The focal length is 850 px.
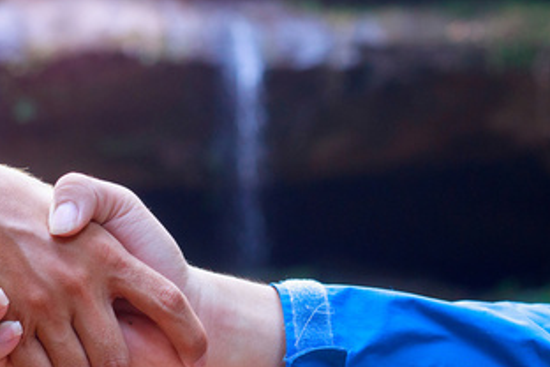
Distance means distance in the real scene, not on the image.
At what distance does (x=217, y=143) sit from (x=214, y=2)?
1.31 metres

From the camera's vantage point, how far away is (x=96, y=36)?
667 centimetres

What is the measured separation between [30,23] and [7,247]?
18.2 feet

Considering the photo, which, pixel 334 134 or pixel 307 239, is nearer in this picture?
pixel 334 134

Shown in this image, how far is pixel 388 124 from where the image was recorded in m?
7.57

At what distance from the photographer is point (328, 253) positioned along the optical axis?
922cm

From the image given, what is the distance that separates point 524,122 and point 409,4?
148 cm

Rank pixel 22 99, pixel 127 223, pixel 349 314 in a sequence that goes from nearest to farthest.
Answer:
pixel 349 314, pixel 127 223, pixel 22 99

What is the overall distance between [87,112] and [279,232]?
2.77 m

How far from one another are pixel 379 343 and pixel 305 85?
5845mm

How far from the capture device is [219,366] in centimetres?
152

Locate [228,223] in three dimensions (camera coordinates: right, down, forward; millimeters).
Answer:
(-444, 369, 7972)

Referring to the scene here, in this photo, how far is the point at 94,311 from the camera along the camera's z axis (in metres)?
1.59

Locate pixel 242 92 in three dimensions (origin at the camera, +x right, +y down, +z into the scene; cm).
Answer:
(-27, -75, 702)

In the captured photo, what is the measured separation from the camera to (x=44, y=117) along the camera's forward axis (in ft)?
22.8

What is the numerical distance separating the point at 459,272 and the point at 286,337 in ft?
26.8

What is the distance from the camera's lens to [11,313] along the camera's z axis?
1.59 m

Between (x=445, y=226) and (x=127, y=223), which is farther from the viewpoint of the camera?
(x=445, y=226)

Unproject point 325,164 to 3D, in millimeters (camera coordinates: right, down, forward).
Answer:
(446, -171, 7828)

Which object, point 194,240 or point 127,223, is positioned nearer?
point 127,223

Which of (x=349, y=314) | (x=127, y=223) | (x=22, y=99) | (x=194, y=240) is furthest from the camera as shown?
(x=194, y=240)

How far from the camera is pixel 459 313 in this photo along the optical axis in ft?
4.53

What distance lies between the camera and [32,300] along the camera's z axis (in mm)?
1583
